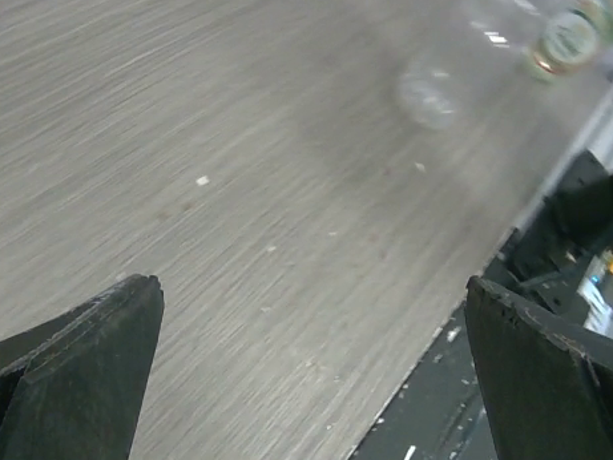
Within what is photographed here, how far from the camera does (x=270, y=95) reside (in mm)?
385

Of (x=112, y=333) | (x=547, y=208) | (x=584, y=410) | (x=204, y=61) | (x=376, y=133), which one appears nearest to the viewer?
(x=584, y=410)

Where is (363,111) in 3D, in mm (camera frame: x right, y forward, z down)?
(47, 421, -96)

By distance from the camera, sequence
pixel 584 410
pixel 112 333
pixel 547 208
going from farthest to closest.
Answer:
pixel 547 208 > pixel 112 333 > pixel 584 410

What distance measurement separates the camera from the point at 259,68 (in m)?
0.389

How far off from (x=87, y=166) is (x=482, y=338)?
25.6 centimetres

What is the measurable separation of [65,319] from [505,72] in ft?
1.717

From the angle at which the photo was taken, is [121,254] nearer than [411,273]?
Yes

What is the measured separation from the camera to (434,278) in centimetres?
39.5

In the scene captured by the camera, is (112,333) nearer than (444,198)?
Yes

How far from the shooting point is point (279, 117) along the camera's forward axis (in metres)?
0.382

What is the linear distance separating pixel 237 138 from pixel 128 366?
253mm

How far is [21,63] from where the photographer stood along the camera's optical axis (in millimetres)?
312

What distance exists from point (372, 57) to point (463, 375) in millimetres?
270

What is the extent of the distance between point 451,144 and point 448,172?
3.0cm

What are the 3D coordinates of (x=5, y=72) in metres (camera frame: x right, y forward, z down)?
(-0.175, 0.307, -0.092)

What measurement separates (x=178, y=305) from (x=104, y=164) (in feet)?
0.312

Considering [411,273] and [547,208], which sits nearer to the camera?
[411,273]

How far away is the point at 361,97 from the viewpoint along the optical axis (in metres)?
0.424

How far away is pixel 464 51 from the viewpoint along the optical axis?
50.9 centimetres

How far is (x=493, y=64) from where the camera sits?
0.523 m

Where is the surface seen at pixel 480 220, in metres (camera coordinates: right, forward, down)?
(0.148, 0.438, -0.008)

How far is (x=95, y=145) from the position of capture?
315 mm
